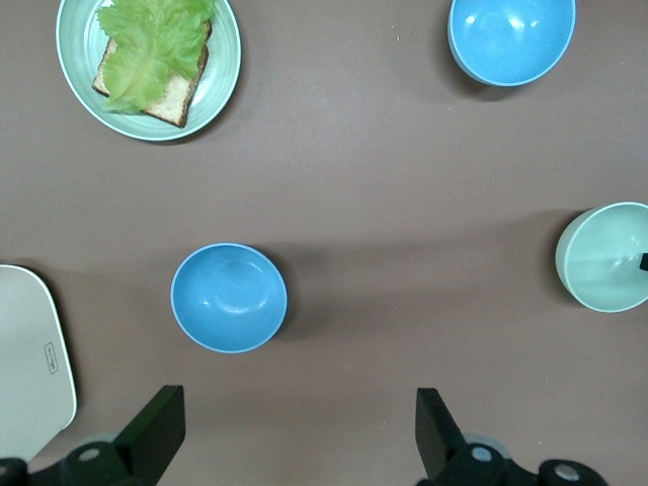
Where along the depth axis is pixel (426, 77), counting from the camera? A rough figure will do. 0.47 m.
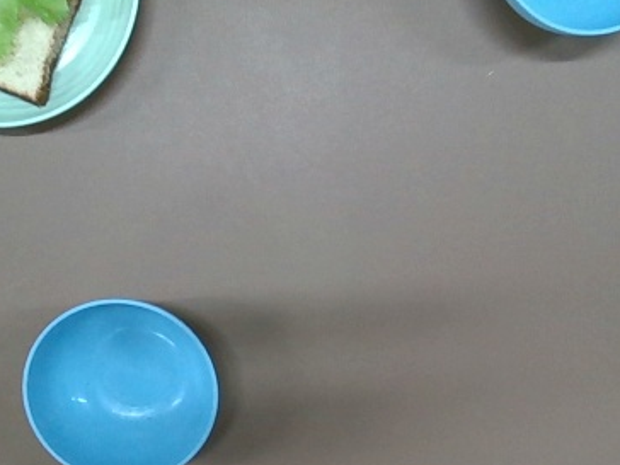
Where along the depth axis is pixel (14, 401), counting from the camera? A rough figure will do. 0.49 m.
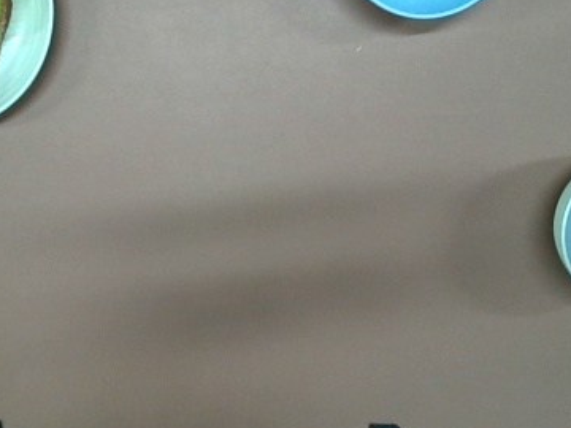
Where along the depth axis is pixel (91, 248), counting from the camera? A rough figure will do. 0.53 m.
